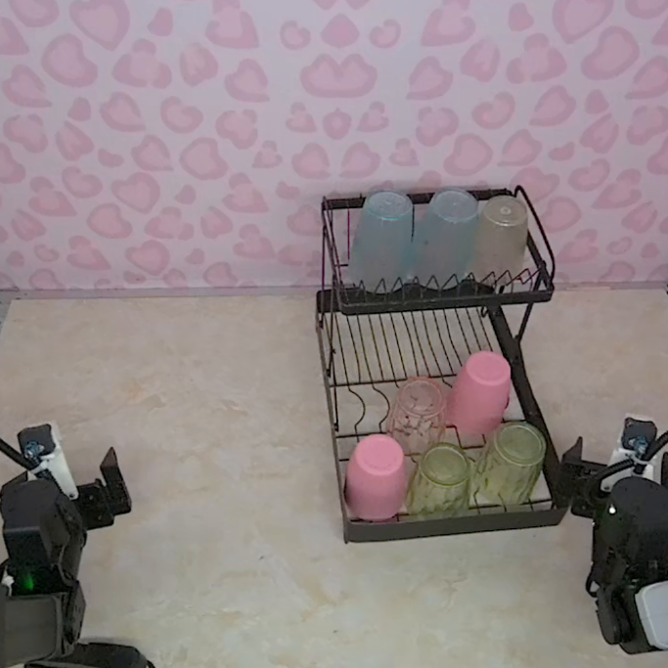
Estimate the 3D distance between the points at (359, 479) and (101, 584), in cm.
35.1
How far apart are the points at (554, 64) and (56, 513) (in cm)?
83.3
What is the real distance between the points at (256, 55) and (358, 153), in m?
0.203
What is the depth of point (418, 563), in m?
0.923
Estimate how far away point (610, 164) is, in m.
1.089
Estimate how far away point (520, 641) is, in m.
0.869
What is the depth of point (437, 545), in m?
0.934
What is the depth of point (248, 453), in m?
1.033
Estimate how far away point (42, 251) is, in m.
1.201
